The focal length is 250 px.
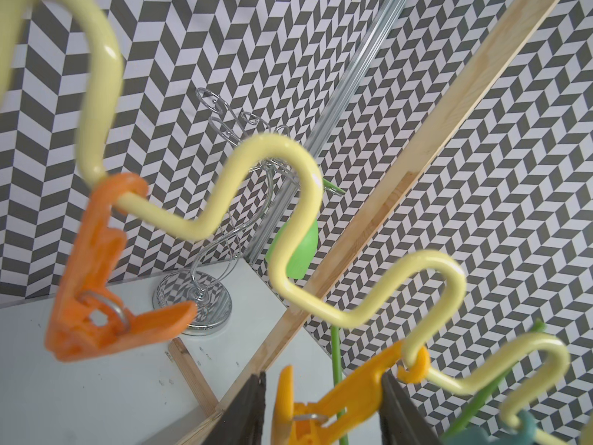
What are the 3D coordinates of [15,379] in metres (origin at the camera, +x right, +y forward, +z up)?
(-0.329, 0.296, -0.171)

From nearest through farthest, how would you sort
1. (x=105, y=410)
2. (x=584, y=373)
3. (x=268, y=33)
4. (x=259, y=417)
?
(x=259, y=417) → (x=105, y=410) → (x=268, y=33) → (x=584, y=373)

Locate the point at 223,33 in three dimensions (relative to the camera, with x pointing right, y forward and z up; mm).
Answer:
(-91, 336, 223)

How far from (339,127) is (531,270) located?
1.530ft

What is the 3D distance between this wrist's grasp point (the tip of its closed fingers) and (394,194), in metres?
0.154

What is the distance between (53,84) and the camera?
264 millimetres

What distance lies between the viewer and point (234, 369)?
16.95 inches

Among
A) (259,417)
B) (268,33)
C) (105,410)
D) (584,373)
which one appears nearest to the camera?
(259,417)

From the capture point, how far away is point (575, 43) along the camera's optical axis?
405mm

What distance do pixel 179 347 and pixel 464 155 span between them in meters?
0.606

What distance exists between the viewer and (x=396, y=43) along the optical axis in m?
0.517

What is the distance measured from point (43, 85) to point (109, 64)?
0.265 m

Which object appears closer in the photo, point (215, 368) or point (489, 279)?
point (215, 368)

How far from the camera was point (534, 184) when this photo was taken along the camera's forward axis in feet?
1.430

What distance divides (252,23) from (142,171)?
24.6 cm

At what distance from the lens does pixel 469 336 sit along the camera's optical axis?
498 mm

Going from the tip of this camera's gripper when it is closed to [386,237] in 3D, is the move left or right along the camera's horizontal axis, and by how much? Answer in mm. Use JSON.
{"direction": "right", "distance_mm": 203}

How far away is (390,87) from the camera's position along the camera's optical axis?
1.734 ft

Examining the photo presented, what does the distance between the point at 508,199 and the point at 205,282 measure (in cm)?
61.0

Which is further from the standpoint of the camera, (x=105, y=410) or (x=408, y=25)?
(x=408, y=25)

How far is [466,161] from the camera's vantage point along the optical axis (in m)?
0.481

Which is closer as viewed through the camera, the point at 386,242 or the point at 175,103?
the point at 175,103

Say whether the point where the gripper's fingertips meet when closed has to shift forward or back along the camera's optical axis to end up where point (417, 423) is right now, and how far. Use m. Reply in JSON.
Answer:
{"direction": "back", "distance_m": 0.031}

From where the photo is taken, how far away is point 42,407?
0.945ft

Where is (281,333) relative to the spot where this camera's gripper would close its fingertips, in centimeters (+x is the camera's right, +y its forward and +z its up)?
(-2.1, 18.2, -6.1)

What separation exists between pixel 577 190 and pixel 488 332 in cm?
28.9

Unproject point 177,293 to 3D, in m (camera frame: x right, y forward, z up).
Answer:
(-0.219, 0.465, -0.127)
